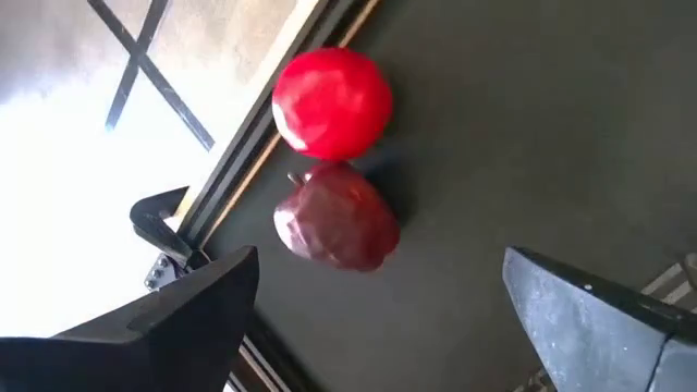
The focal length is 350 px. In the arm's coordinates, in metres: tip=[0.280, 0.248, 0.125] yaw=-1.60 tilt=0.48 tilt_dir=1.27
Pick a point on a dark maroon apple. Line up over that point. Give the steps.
Dark maroon apple: at (339, 219)
Spot straight below the gripper: (460, 188)
Offset right in the picture ≈ -0.058 m
Offset up in the picture ≈ -0.014 m
Picture right, in the arm's axes = (cos(yaw), sin(yaw)) = (cos(-1.60), sin(-1.60)) = (-0.029, -1.000)
Picture up, in the arm's axes = (-sin(yaw), cos(yaw)) = (1.000, -0.029)
Move = offset right * picture right + offset up * picture up = -0.058 * (-0.029, -1.000) + (-0.014) * (1.000, -0.029) = (-0.012, 0.058) m
Goal = tip + move = (0.280, 0.248) + (-0.012, 0.058) = (0.268, 0.306) m
Distance to move = sqrt((-0.012)^2 + 0.058^2) = 0.059 m
Lined up before moving (within 0.02 m)? 0.059 >= 0.02, so no
